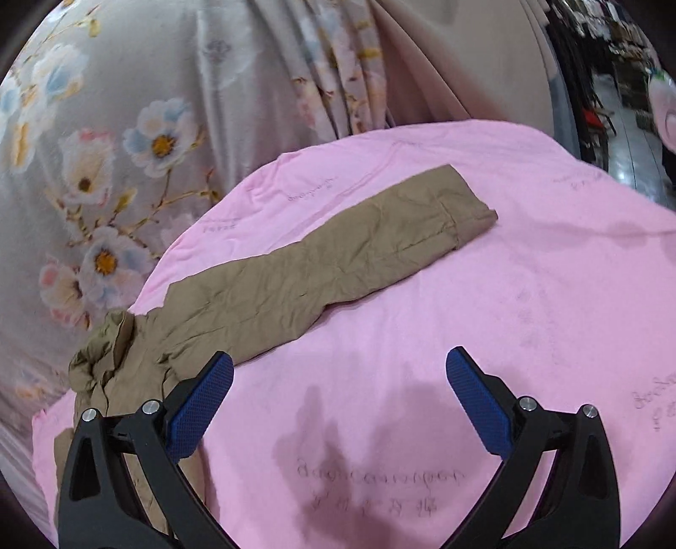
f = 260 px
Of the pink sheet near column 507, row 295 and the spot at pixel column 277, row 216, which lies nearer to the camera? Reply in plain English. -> Measured from the camera, the closer of the pink sheet near column 507, row 295 and the spot at pixel column 277, row 216 is the pink sheet near column 507, row 295.
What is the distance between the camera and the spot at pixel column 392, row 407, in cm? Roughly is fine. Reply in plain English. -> Relative to the camera, the spot at pixel column 392, row 407 sits at a depth of 14 cm.
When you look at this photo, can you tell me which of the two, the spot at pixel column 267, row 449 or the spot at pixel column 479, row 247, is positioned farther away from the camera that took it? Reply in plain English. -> Of the spot at pixel column 267, row 449 and the spot at pixel column 479, row 247, the more distant from the viewpoint is the spot at pixel column 479, row 247.
